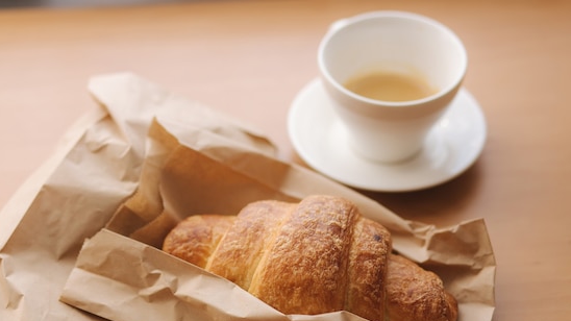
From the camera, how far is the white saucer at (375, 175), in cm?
67.8

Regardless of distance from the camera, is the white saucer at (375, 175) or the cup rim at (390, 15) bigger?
white saucer

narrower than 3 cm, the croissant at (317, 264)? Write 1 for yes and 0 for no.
0

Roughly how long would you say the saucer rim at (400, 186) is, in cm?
12.4

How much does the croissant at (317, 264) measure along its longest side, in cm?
16.0

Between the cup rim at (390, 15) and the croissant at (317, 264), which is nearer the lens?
croissant

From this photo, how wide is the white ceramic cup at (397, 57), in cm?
9.6

